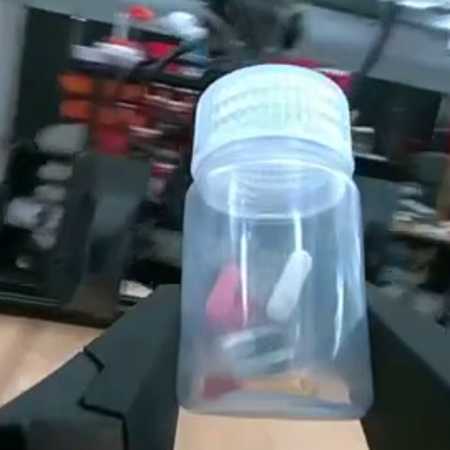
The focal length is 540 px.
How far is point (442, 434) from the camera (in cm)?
6.6
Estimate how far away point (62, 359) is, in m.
0.562
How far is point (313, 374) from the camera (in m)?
0.085
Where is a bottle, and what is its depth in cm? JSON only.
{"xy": [274, 316], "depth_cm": 8.7}
